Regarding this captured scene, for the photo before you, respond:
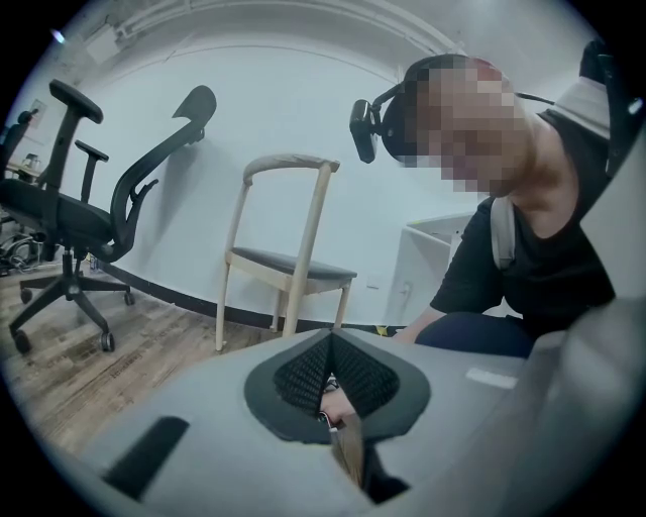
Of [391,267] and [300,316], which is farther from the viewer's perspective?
[391,267]

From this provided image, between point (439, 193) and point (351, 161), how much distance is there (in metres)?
0.767

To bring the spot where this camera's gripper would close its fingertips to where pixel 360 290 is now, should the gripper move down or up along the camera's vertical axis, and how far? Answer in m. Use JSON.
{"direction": "down", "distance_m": 0.143}

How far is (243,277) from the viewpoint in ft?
2.396

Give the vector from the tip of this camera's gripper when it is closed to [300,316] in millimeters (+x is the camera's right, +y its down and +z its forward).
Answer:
(-155, 275, 691)

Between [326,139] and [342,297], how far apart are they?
35.47 inches

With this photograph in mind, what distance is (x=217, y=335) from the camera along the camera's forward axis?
47.4cm

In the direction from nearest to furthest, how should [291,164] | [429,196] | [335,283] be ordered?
[291,164] < [335,283] < [429,196]

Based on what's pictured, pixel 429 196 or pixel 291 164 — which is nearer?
pixel 291 164

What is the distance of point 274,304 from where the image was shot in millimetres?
768

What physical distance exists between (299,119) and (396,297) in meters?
1.300

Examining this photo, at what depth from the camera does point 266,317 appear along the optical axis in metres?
0.751

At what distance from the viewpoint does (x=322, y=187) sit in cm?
31.8

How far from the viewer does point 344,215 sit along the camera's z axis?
2.743ft

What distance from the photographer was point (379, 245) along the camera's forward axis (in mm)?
890

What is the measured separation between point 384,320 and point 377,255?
431 millimetres

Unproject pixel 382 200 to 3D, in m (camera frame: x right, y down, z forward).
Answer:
(0.341, -0.352, 0.884)

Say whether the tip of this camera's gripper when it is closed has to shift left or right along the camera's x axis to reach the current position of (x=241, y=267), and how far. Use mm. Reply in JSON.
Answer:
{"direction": "left", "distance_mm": 265}

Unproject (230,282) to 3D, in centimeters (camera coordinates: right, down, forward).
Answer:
(-50.3, 13.2, 71.4)

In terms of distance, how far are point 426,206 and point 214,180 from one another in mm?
1372

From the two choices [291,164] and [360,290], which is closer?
[291,164]

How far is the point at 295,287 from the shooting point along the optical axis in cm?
31.6

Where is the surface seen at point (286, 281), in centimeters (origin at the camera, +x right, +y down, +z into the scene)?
(-9.1, 5.4, 33.2)

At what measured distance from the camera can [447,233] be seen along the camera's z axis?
29.55 inches

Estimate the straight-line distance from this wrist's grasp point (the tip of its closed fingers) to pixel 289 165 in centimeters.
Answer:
35.0

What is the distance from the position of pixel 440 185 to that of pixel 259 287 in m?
1.494

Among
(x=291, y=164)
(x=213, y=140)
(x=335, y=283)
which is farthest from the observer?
(x=213, y=140)
